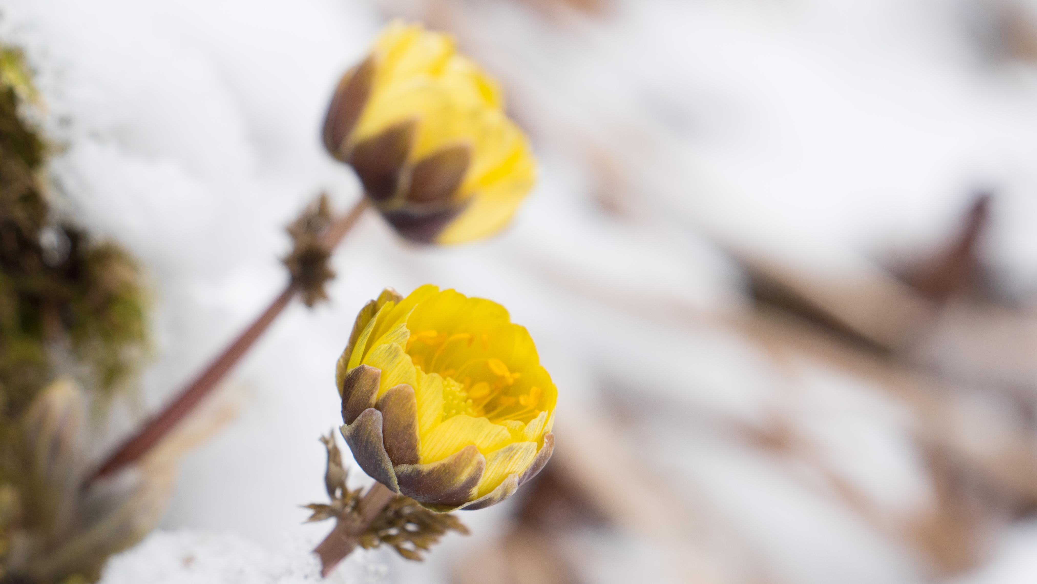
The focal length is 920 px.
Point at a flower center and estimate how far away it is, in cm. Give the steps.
Pixel: (471, 376)
Edge pixels: (411, 336), (533, 417)
Size in the image = sqrt((533 - 411)**2 + (417 - 336)**2) = 146 px
True size ~ 1.9 cm
Distance from the camera = focal length * true size / size in the image = 920 * 1.9 / 146 = 12.0 cm
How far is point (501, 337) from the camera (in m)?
0.111
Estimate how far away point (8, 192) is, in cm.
15.7
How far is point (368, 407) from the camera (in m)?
0.099
